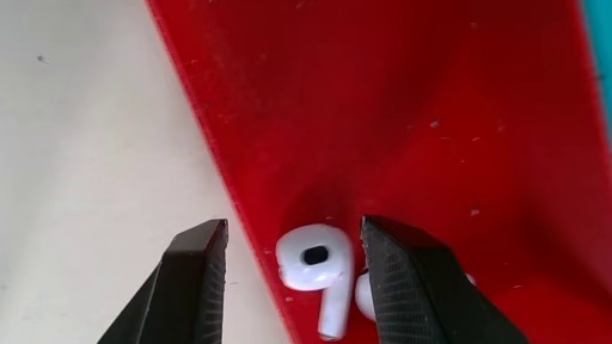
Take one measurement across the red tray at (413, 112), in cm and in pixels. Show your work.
True span ≈ 8.0 cm
Endpoints: (230, 190), (585, 41)
Span in the image = sqrt((585 - 230)^2 + (190 - 41)^2) = 385 px
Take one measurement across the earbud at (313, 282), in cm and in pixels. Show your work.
True span ≈ 1.7 cm
Endpoints: (283, 282), (352, 282)
Span in the image = 352 - 283 = 69 px
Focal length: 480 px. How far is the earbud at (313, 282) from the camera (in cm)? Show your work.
Distance from the camera = focal length * true span / span in the image = 480 * 1.7 / 69 = 11.8 cm
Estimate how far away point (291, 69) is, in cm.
11.3
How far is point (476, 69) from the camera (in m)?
0.116
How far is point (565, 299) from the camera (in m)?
0.119
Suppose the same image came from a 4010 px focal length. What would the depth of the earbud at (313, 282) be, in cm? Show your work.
Distance from the camera = focal length * true span / span in the image = 4010 * 1.7 / 69 = 98.8 cm
